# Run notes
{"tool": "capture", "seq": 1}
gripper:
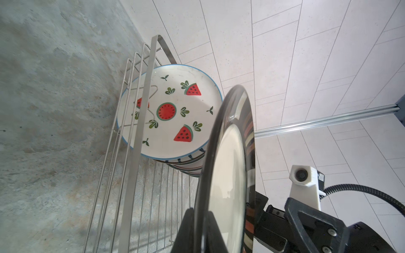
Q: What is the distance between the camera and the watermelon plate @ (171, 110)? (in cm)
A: 28.4
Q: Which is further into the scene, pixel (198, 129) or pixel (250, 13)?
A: pixel (250, 13)
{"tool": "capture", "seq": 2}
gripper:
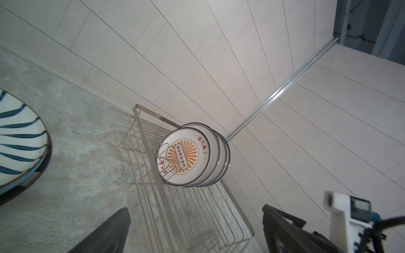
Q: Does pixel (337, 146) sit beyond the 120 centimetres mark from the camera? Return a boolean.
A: false
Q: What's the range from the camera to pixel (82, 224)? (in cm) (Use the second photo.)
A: 22.8
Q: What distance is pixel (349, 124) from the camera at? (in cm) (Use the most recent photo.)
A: 65.3
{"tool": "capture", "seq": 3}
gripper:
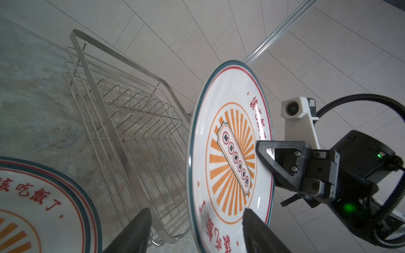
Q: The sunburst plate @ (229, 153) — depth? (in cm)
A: 14.0
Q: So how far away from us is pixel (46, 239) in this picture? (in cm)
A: 15.4
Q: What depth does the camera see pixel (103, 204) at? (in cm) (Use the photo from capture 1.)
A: 23.4
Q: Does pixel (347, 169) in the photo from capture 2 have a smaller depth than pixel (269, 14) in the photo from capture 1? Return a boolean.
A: false
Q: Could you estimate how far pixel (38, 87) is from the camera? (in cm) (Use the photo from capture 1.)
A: 18.2
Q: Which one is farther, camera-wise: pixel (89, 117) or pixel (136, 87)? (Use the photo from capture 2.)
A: pixel (136, 87)
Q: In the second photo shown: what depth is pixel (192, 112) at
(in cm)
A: 74.3
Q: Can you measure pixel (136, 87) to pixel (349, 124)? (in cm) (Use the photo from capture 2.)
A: 95.5
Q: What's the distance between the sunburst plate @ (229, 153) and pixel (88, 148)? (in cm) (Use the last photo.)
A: 27.8
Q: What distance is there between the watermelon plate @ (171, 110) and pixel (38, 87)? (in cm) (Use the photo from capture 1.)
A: 18.5
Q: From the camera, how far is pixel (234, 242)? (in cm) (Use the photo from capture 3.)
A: 12.6
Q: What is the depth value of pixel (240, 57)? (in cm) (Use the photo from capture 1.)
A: 51.7
